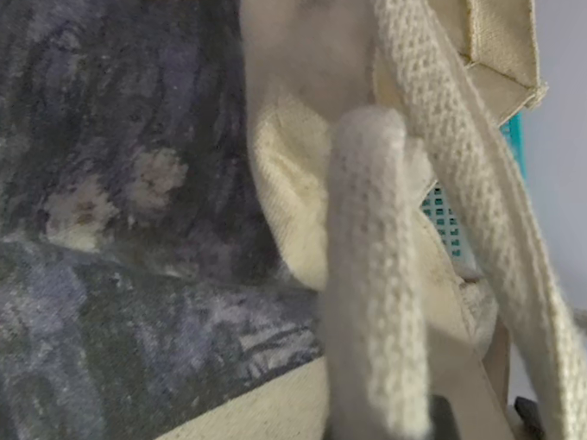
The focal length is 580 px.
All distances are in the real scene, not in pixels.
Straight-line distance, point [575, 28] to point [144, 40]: seventy-seven centimetres.
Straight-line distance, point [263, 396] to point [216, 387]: two centimetres.
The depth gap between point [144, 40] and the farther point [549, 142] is sixty-two centimetres.
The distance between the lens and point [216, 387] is twenty-three centimetres.
